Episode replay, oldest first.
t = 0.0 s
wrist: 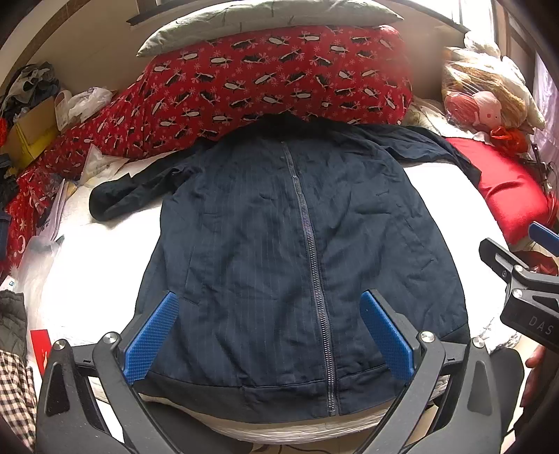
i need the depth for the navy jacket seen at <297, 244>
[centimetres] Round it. 26 cm
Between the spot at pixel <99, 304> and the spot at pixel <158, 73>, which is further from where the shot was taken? The spot at pixel <158, 73>
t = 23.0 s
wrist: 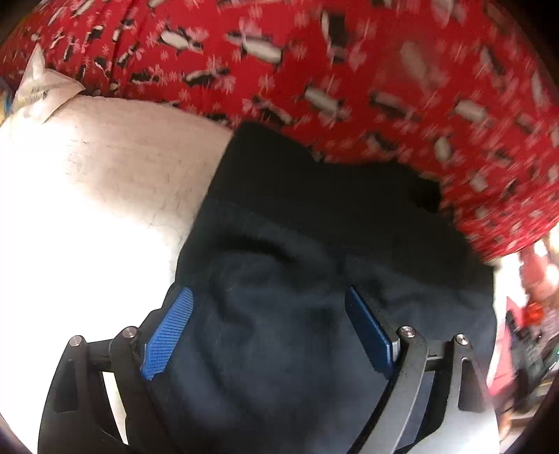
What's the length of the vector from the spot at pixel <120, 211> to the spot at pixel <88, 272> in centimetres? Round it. 6 cm
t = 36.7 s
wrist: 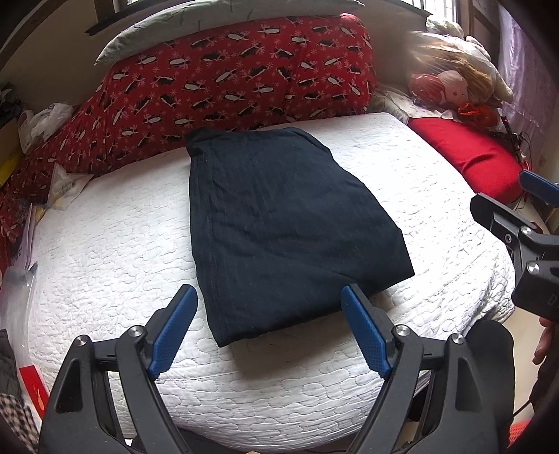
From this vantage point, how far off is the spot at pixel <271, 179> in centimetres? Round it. 27 cm
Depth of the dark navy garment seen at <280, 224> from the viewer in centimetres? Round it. 23 cm
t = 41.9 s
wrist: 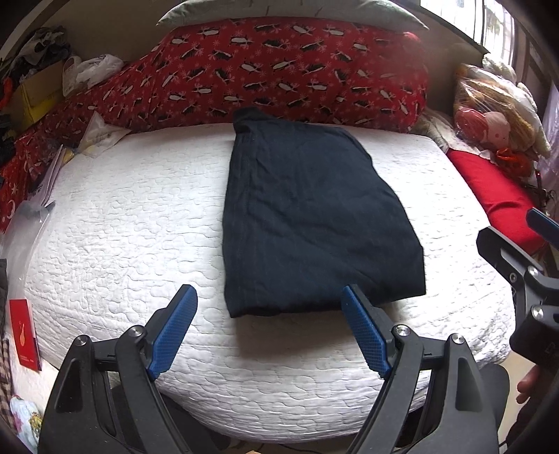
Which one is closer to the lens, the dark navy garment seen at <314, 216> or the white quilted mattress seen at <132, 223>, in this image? The dark navy garment
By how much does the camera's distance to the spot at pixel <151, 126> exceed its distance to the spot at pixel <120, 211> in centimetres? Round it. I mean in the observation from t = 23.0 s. 4 cm
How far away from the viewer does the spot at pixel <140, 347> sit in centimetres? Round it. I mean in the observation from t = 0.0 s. 7 cm
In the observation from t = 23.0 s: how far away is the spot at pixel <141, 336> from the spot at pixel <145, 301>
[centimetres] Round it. 7 cm
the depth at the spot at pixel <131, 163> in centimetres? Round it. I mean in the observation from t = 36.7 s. 50 cm
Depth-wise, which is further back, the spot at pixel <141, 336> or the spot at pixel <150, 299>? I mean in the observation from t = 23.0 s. The spot at pixel <150, 299>
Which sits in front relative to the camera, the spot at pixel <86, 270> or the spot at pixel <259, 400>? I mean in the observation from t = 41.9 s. The spot at pixel <259, 400>
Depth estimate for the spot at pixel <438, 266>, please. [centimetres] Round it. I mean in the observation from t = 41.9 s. 26 cm
